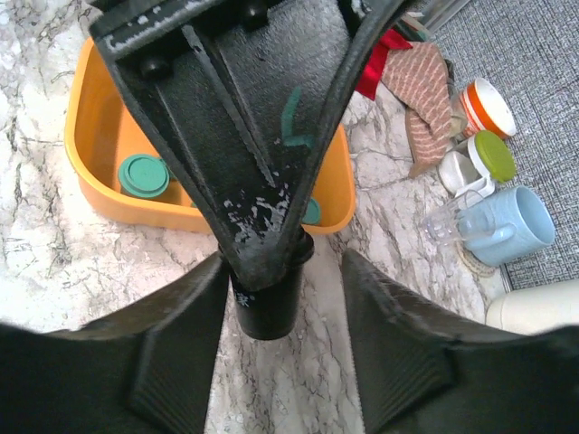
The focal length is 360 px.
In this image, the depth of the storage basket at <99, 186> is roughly 0.22 metres.
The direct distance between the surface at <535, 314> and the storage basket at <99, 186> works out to 0.50 metres.
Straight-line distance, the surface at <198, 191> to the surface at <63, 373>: 0.07 metres.
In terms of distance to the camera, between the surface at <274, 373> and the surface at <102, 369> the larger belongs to the surface at <274, 373>.
